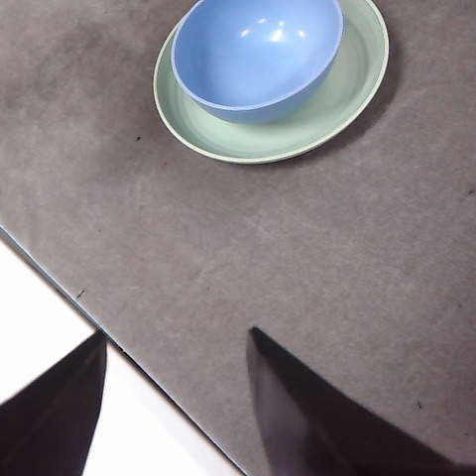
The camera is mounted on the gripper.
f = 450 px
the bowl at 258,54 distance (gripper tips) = 36cm.
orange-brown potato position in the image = Orange-brown potato not found.
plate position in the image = 287,133
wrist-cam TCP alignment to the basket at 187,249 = No basket in this image.
